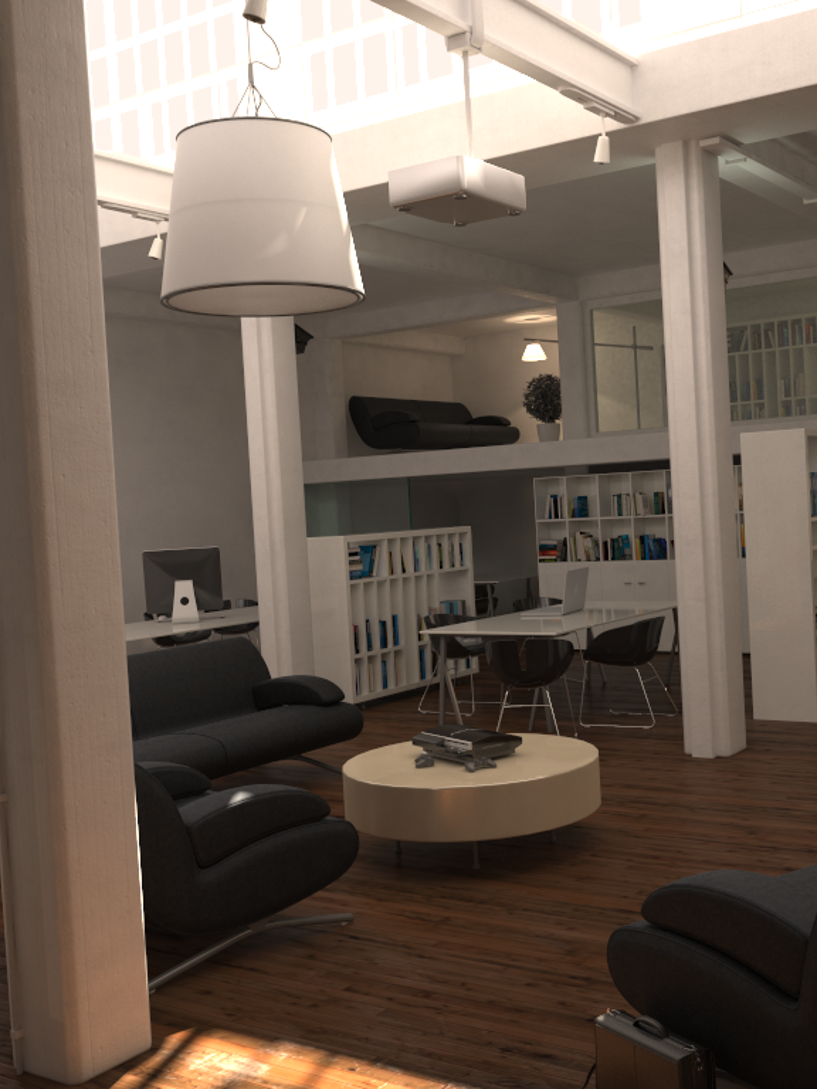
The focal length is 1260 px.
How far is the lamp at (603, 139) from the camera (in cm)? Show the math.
Edge pixels: (602, 115), (601, 164)
True size ≈ 36.2 cm
Apparent size = √((602 − 601)² + (164 − 115)²) = 49 px
Depth = focal length × true size / apparent size = 1260 × 36.2 / 49 = 930.9 cm
